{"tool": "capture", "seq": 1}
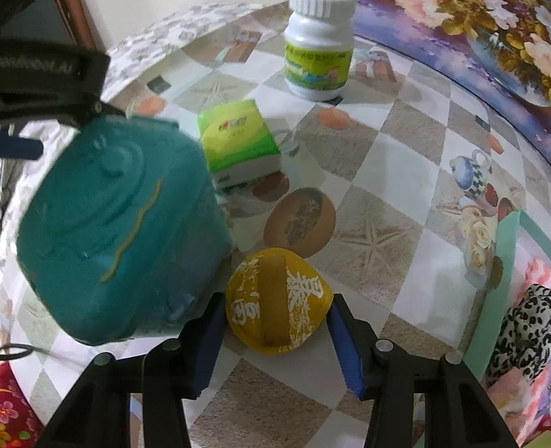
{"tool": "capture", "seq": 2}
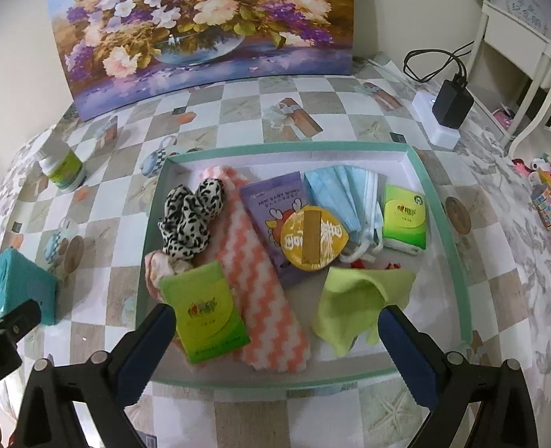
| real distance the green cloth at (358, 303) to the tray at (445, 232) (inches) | 5 |
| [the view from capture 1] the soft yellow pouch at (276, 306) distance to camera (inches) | 4 |
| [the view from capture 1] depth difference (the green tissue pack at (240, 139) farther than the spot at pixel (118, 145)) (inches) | 3 |
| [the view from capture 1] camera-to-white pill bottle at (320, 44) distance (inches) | 6 |
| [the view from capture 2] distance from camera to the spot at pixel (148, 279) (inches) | 7 |
